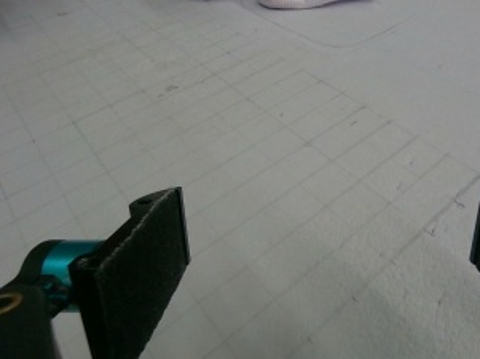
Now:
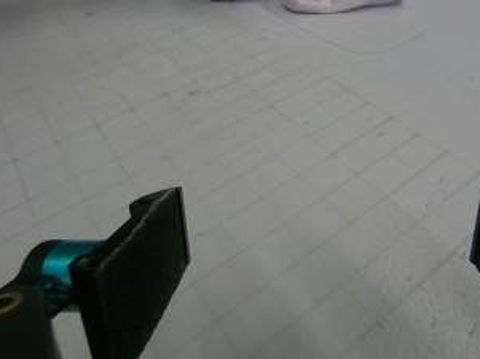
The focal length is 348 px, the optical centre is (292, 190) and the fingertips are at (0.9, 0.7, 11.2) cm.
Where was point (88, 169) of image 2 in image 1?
[67, 166]
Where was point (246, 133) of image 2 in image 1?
[223, 125]
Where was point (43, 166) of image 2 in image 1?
[20, 164]
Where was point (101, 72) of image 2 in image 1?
[77, 71]
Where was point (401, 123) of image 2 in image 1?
[373, 111]
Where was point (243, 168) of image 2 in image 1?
[221, 158]
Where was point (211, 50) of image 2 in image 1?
[187, 46]
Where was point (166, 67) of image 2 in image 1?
[143, 64]
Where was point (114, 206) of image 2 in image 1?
[94, 200]
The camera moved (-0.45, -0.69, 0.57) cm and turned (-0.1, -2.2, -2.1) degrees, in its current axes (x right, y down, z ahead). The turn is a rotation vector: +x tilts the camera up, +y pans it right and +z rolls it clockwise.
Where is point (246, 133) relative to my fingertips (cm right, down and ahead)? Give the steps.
Match in image 1: (223, 125)
Lens distortion: small
With the camera's turn undone = (223, 125) rotated by (0.1, 2.2, 2.1) degrees = (239, 123)
Shift in y = 123 - 133 = -10 px
Pixels from centre = 123 - 190 = -67 px
Depth = (focal length * move down - pixels from centre * move ahead) / shift = (348 * (-0.69) - (-67) * 0.57) / (-10) = (-240.12 - (-38.19)) / (-10) = -201.93 / (-10) = 20.2 cm
Right of the camera = (x - centre x) * depth / focal length = (246 - 292) * 20.2 / 348 = -2.7 cm
Down from the camera = (y - centre y) * depth / focal length = (133 - 190) * 20.2 / 348 = -3.3 cm
Offset = (right, down, depth) - fingertips = (-2.7, -3.3, 20.2) - (0.9, 0.7, 11.2) = (-3.6, -4.0, 9.0) cm
Between the fingers? no
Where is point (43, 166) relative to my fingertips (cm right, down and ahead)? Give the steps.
Match in image 1: (20, 164)
Lens distortion: small
With the camera's turn undone = (20, 164) rotated by (0.1, 2.2, 2.1) degrees = (42, 155)
Shift in y = 155 - 166 = -11 px
Pixels from centre = 155 - 190 = -35 px
Depth = (focal length * move down - pixels from centre * move ahead) / shift = (348 * (-0.69) - (-35) * 0.57) / (-11) = (-240.12 - (-19.95)) / (-11) = -220.17 / (-11) = 20.0 cm
Right of the camera ≈ -14.5 cm
Down from the camera ≈ -1.4 cm
Offset = (right, down, depth) - fingertips = (-14.5, -1.4, 20.0) - (0.9, 0.7, 11.2) = (-15.4, -2.1, 8.8) cm
Between the fingers? no
